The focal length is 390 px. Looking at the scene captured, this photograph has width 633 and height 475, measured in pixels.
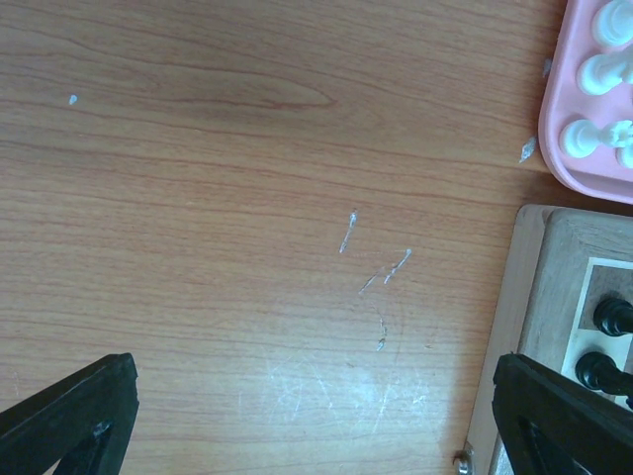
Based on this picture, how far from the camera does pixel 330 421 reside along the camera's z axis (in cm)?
19.6

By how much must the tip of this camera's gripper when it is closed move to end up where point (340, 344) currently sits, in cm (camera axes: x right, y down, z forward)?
(1.3, 1.7, 9.5)

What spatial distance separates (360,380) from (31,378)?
15.3cm

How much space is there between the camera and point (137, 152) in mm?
164

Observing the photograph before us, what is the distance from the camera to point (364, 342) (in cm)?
19.1

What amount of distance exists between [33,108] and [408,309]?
18.8 cm

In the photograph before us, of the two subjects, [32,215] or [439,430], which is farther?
[439,430]

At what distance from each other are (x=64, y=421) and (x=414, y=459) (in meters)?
0.190

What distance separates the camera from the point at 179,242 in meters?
0.172

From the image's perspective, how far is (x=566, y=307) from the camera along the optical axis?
0.175 m

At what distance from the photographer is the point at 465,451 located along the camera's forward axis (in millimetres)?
207

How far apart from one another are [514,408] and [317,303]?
4.27 inches

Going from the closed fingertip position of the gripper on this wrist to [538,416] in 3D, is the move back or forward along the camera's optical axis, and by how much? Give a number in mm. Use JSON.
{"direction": "back", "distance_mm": 18}

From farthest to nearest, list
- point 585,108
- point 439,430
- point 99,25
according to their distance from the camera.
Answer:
point 439,430 → point 585,108 → point 99,25

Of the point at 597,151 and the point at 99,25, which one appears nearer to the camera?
the point at 99,25

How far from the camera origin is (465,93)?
17.9 cm

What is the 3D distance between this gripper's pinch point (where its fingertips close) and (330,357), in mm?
98

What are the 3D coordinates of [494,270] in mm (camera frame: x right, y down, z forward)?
(92, 16, 195)

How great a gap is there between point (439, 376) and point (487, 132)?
0.409ft

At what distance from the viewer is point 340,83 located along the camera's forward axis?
171mm

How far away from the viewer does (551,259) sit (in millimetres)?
171

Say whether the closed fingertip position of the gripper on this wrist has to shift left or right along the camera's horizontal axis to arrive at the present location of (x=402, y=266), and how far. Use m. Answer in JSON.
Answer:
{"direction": "right", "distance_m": 0.043}

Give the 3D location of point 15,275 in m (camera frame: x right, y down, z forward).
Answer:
(-0.128, 0.016, 0.165)

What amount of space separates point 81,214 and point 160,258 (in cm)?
3.8

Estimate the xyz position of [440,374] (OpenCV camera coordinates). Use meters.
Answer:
(0.066, 0.070, 0.200)

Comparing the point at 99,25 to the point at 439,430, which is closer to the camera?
the point at 99,25

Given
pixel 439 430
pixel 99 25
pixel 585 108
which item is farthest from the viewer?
pixel 439 430
